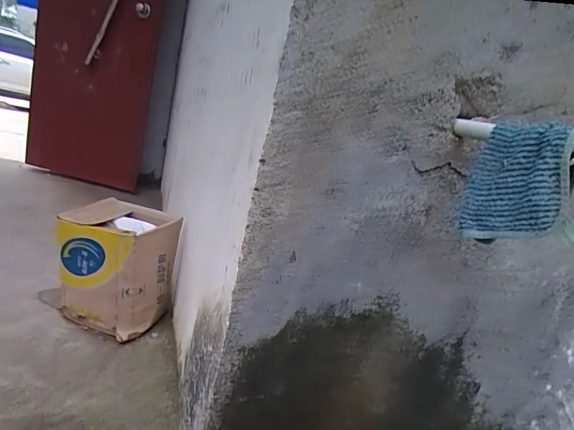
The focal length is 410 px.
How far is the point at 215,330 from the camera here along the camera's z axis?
0.65m

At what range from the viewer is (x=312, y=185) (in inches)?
22.45

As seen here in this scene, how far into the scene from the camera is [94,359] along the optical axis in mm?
961

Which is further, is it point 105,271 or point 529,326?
point 105,271

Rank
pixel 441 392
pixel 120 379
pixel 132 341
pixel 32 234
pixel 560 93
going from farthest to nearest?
pixel 32 234, pixel 132 341, pixel 120 379, pixel 441 392, pixel 560 93

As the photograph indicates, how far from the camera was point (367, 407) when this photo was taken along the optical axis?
2.370ft

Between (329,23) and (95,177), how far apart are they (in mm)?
2178

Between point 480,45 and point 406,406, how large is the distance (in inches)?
23.83

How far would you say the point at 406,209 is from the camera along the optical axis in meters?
0.62

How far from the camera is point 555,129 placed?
44.8cm

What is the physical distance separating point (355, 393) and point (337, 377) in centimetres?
5.5

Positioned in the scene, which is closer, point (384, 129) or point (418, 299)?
point (384, 129)

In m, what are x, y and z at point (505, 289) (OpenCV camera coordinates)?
(0.375, 0.129, 0.720)

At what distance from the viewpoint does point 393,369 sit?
27.94 inches

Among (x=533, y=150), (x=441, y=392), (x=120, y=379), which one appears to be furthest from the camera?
(x=120, y=379)

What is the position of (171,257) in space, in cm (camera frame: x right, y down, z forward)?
(-31.7, 11.8, 110.7)

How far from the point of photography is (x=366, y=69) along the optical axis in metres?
0.55

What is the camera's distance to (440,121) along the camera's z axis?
0.59m

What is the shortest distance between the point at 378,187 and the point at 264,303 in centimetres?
23.9

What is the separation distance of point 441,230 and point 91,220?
84.0 centimetres

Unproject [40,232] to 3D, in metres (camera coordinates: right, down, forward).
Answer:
(-0.965, 0.070, 1.557)

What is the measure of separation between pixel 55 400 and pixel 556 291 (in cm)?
101.7
